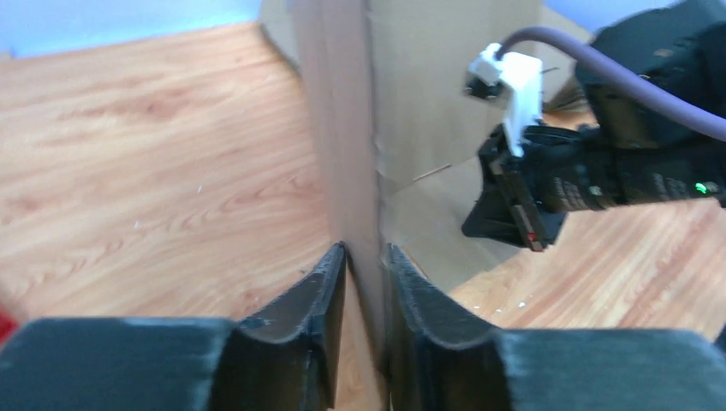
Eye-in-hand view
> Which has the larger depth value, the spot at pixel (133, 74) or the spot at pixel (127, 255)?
the spot at pixel (133, 74)
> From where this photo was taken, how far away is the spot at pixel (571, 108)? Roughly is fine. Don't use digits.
five hundred fifty-nine millimetres
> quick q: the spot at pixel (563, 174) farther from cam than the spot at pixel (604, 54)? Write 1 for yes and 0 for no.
1
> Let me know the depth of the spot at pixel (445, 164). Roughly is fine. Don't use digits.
four hundred forty-three millimetres
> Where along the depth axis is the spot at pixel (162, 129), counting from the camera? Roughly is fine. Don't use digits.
four hundred eleven millimetres
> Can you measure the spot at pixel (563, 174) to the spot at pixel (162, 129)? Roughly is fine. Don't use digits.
four hundred four millimetres
